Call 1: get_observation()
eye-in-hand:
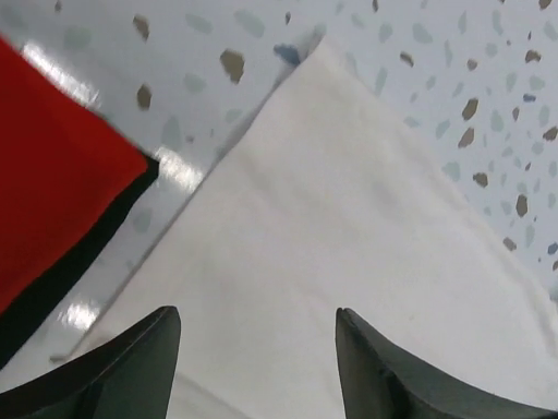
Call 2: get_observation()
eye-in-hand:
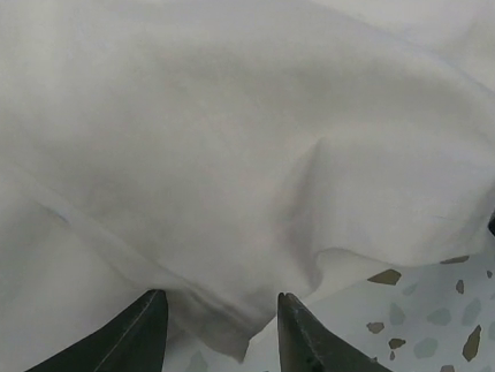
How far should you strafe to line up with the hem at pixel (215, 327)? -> left by 0.3 cm
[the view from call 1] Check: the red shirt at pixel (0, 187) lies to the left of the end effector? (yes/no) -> yes
